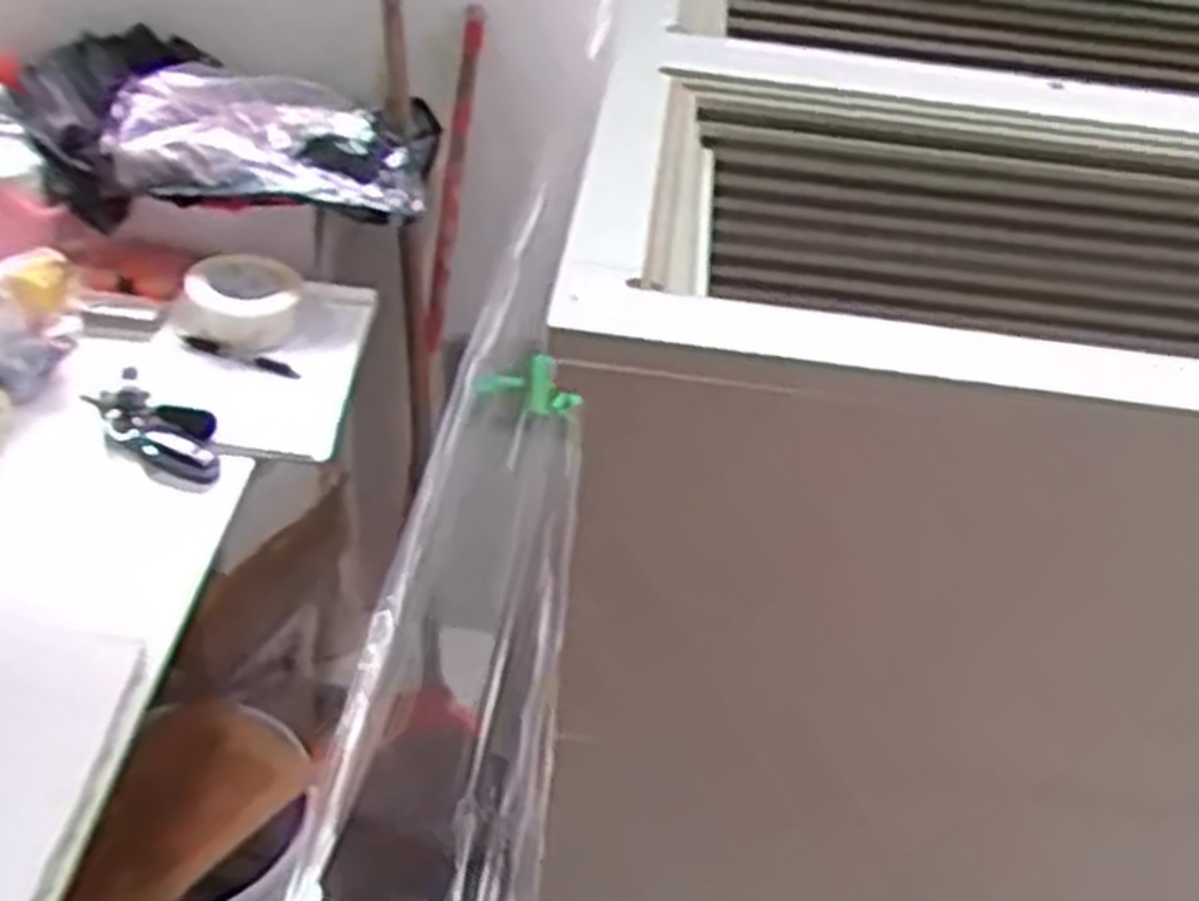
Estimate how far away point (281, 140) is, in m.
1.381
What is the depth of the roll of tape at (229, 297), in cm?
141.3
